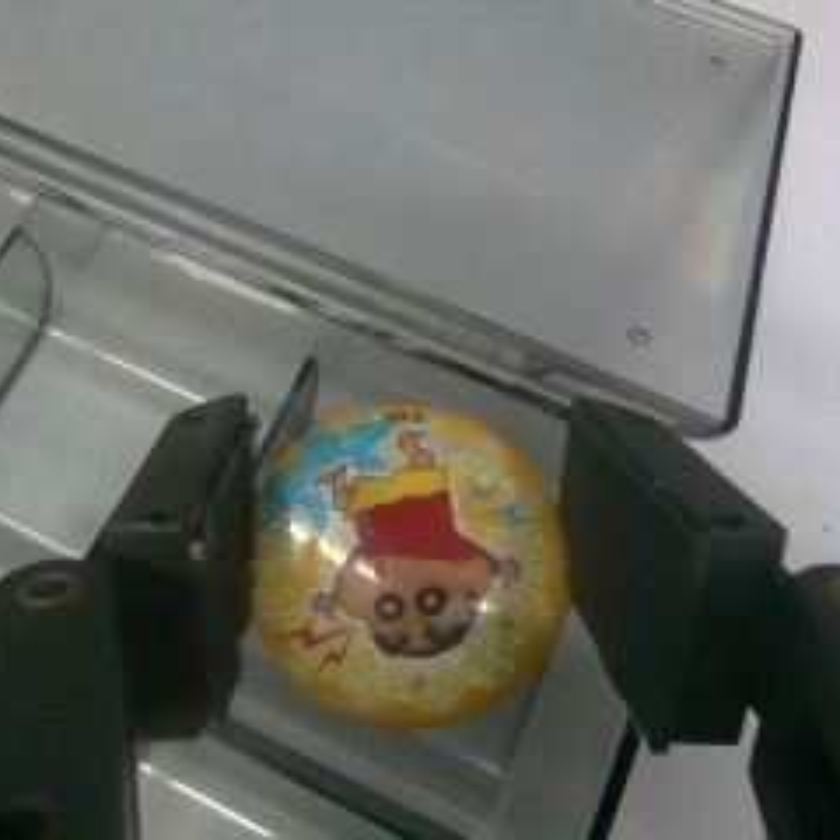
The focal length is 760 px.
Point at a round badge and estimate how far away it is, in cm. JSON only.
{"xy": [411, 586], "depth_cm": 8.4}
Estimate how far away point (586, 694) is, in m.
0.12
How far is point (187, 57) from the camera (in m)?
0.18
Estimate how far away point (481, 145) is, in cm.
17.0
